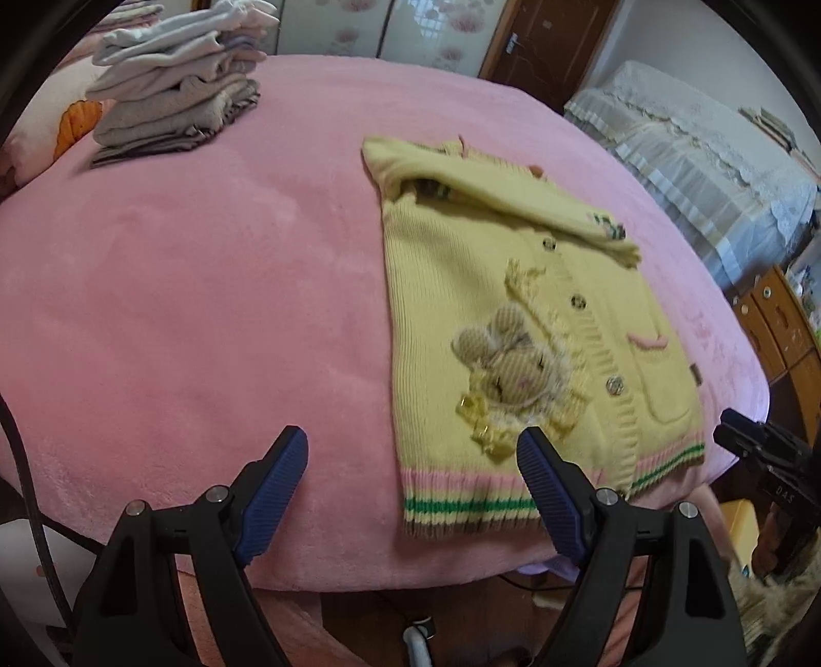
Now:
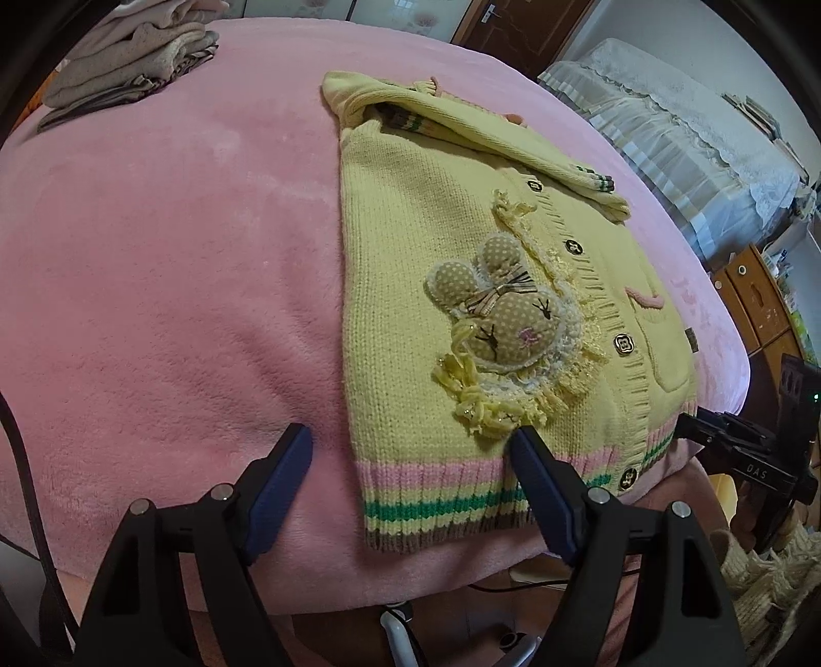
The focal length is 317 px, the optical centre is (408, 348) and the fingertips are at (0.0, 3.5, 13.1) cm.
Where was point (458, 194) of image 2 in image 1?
[478, 267]
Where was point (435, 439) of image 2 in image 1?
[458, 454]
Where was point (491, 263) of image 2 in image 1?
[500, 328]
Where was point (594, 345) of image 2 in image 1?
[581, 388]
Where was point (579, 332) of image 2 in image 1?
[568, 379]
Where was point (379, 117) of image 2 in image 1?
[414, 189]
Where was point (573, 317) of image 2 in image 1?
[564, 368]
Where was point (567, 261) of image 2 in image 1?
[566, 319]
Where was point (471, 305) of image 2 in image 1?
[484, 360]
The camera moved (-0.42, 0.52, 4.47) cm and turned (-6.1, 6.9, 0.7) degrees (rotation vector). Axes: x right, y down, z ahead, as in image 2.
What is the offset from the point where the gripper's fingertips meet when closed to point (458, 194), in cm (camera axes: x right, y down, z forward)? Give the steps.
Same point in image 1: (478, 267)
Lens distortion: too large to triangulate
Depth ≈ 14.4 cm
Right of the camera ≈ 2.5 cm
Down from the camera ≈ -7.7 cm
Offset = (right, down, depth) − fingertips = (2.5, -7.7, 14.4) − (0.0, 3.5, 13.1) = (2.5, -11.2, 1.3) cm
Between the fingers? no
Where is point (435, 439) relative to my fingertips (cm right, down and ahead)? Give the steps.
Same point in image 1: (458, 454)
Lens distortion: too large to triangulate
Depth ≈ 9.6 cm
Right of the camera ≈ 0.8 cm
Down from the camera ≈ 2.9 cm
Offset = (right, down, depth) − fingertips = (0.8, 2.9, 9.6) − (0.0, 3.5, 13.1) = (0.8, -0.6, -3.5) cm
Between the fingers? maybe
